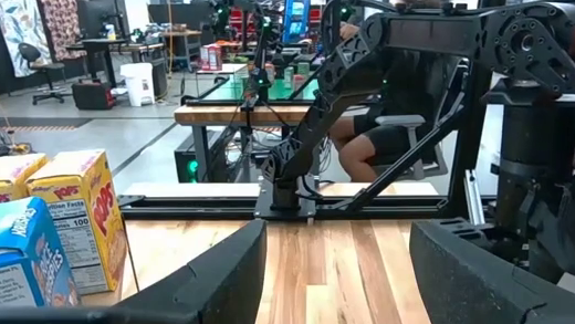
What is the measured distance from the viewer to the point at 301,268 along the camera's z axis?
60.5 centimetres

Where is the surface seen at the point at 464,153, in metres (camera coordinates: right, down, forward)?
(0.349, -0.017, 0.681)

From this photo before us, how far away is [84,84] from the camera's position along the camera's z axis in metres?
5.294

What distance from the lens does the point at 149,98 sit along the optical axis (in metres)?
5.550

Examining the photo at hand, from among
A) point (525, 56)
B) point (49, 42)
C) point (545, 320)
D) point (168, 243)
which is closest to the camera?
point (545, 320)

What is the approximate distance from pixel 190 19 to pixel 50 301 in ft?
19.331

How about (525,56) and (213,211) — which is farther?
(213,211)

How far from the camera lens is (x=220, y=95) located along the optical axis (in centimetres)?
207.8

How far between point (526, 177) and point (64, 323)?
1.122ft

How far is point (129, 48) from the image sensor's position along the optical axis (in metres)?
5.531

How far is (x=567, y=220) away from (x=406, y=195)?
0.535 m

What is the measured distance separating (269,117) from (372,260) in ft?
4.063

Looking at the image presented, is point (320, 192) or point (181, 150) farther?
point (181, 150)

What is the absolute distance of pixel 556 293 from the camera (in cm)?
6.0

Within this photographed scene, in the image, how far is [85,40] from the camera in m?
5.277

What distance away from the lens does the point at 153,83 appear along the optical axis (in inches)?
217.84

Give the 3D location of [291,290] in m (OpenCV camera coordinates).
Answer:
(0.007, 0.201, 0.553)

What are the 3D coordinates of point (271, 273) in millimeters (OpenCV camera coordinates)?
(-26, 186, 593)

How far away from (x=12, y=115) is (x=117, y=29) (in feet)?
6.004

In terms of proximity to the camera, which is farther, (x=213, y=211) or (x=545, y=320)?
(x=213, y=211)

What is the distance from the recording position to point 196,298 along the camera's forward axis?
6.0 cm

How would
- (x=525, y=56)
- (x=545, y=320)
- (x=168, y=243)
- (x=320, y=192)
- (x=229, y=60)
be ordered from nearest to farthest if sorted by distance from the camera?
(x=545, y=320) < (x=525, y=56) < (x=168, y=243) < (x=320, y=192) < (x=229, y=60)

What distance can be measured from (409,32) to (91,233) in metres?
0.375
